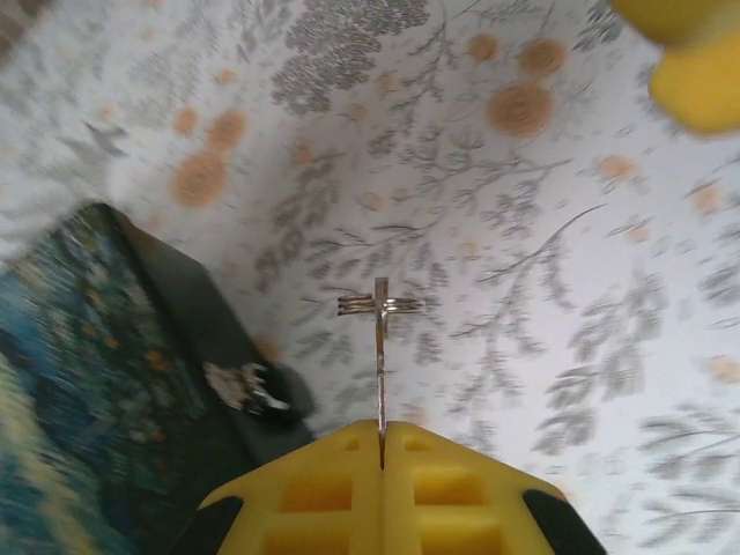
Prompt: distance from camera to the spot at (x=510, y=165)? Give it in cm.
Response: 26.6 cm

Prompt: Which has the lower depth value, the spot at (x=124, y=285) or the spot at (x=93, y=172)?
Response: the spot at (x=124, y=285)

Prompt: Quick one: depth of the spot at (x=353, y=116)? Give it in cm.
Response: 30.4 cm

